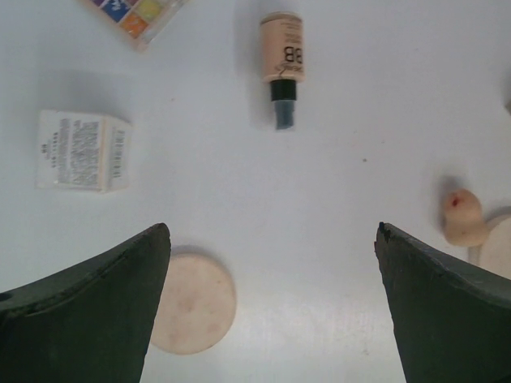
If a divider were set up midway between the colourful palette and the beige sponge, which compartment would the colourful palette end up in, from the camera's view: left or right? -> left
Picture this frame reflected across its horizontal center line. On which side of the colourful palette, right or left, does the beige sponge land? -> right
